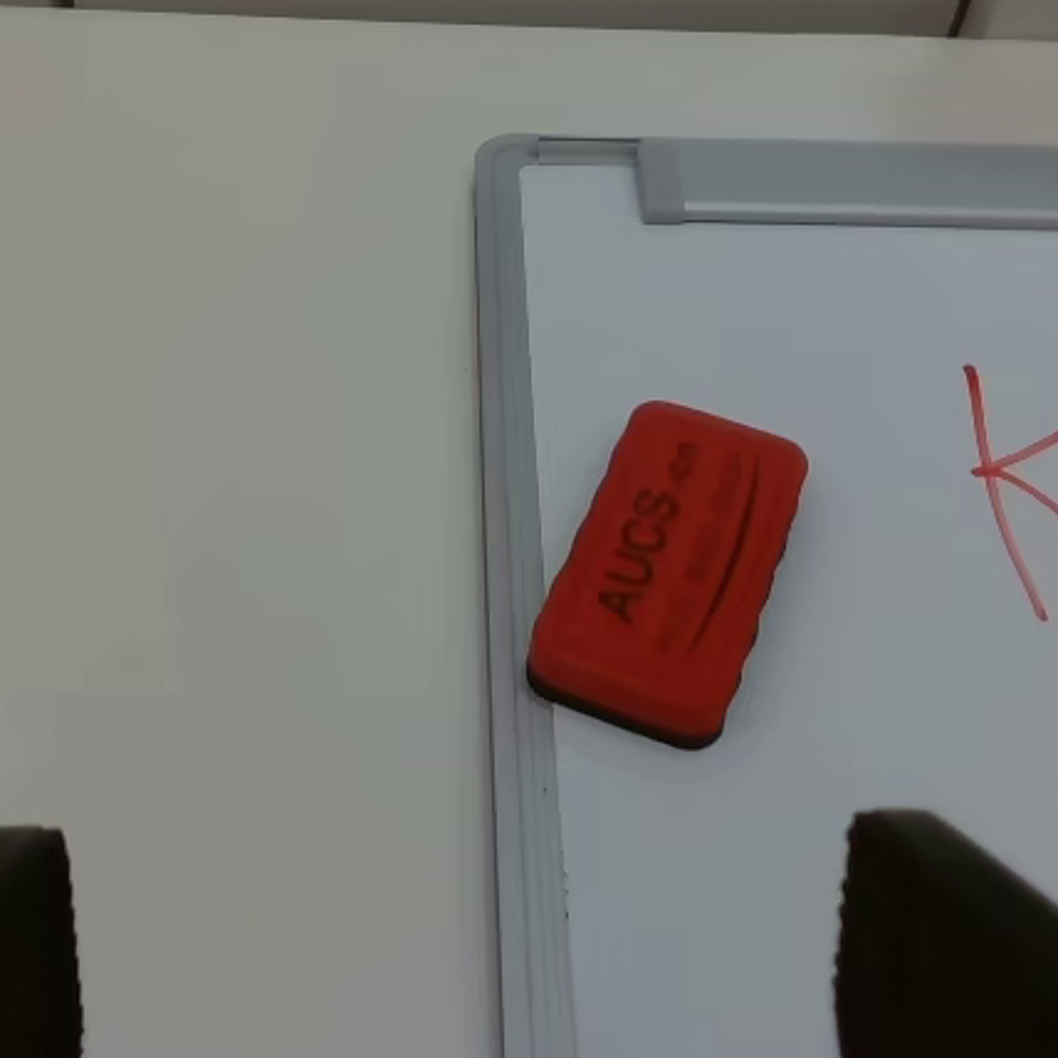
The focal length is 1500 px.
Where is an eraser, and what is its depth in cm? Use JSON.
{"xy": [643, 631], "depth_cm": 42.3}
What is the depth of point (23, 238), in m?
0.56
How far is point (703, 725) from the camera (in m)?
0.41
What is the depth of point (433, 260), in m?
0.55
